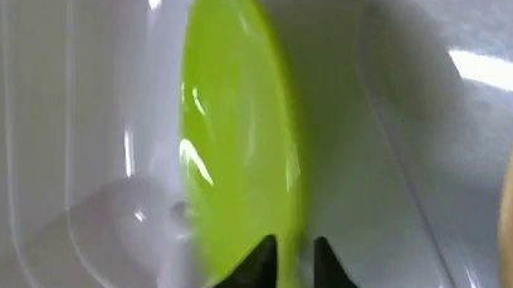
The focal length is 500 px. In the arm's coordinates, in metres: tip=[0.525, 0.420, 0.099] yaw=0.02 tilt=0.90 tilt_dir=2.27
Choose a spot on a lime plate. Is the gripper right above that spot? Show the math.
Lime plate: pixel (240, 141)
Where the gripper would land: (404, 200)
Error right in the picture ≈ -0.055 m
Error up in the picture ≈ 0.024 m
Picture right, in the arm's axes = (cos(yaw), sin(yaw)) = (cos(0.02), sin(0.02)) = (1.000, 0.020)
Picture up, in the arm's axes = (-sin(yaw), cos(yaw)) = (-0.020, 1.000)
Move = error right × picture right + error up × picture up = -0.055 × (1.000, 0.020) + 0.024 × (-0.020, 1.000) = (-0.055, 0.023) m
Goal = tip + move = (0.525, 0.420) + (-0.055, 0.023) = (0.470, 0.443) m
Length of the move = √((-0.055)² + 0.023²) = 0.060 m
Lined up (within 0.02 m)? 0.060 ≥ 0.02, so no
